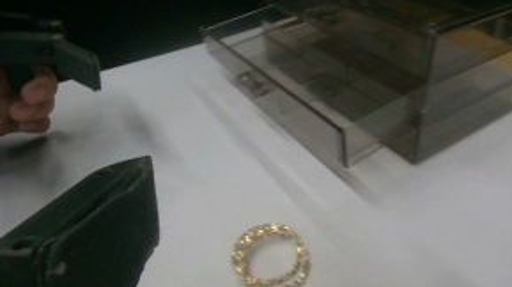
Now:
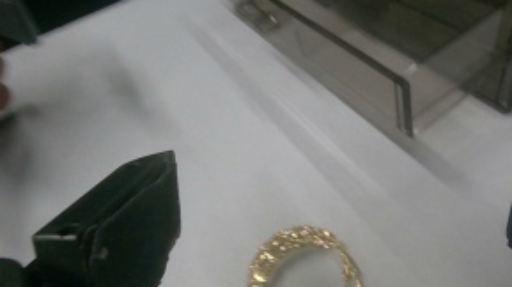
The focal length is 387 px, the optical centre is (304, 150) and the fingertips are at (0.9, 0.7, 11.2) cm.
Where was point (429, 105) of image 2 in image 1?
[359, 150]
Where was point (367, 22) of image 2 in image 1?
[327, 96]
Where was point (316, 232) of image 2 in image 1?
[280, 227]
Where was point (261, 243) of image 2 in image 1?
[242, 232]
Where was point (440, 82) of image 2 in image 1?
[367, 136]
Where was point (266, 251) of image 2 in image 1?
[246, 236]
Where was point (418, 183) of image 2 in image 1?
[351, 202]
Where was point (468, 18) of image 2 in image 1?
[386, 99]
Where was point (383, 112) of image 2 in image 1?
[330, 152]
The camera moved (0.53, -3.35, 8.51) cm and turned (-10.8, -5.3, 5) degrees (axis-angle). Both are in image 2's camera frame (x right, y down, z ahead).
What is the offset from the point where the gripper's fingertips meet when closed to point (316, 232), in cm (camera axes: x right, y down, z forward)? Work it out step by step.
Match in image 1: (280, 227)
Lens distortion: small
With the camera's turn undone = (280, 227) rotated by (10.8, 5.3, -5) degrees = (320, 153)
Disparity in y = 153 − 232 = -79 px
Pixels from centre = 153 − 150 = 3 px
Depth = (focal length × move down − pixels from centre × move ahead) / disparity = (387 × (-3.35) − 3 × 8.51) / (-79) = (-1296.45 − 25.53) / (-79) = -1321.98 / (-79) = 16.7 cm
Right of the camera = (x − centre x) × depth / focal length = (316 − 304) × 16.7 / 387 = 0.5 cm
Down from the camera = (y − centre y) × depth / focal length = (232 − 150) × 16.7 / 387 = 3.5 cm
Offset = (right, down, depth) − fingertips = (0.5, 3.5, 16.7) − (0.9, 0.7, 11.2) = (-0.4, 2.8, 5.5) cm
Is that point where the fingertips would close? no
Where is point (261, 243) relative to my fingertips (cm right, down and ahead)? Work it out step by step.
Match in image 1: (242, 232)
Lens distortion: small
With the camera's turn undone = (242, 232) rotated by (10.8, 5.3, -5) degrees = (283, 161)
Disparity in y = 161 − 243 = -82 px
Pixels from centre = 161 − 150 = 11 px
Depth = (focal length × move down − pixels from centre × move ahead) / disparity = (387 × (-3.35) − 11 × 8.51) / (-82) = (-1296.45 − 93.61) / (-82) = -1390.06 / (-82) = 17.0 cm
Right of the camera = (x − centre x) × depth / focal length = (261 − 304) × 17.0 / 387 = -1.9 cm
Down from the camera = (y − centre y) × depth / focal length = (243 − 150) × 17.0 / 387 = 4.1 cm
Offset = (right, down, depth) − fingertips = (-1.9, 4.1, 17.0) − (0.9, 0.7, 11.2) = (-2.8, 3.4, 5.8) cm
Is that point where the fingertips would close? no
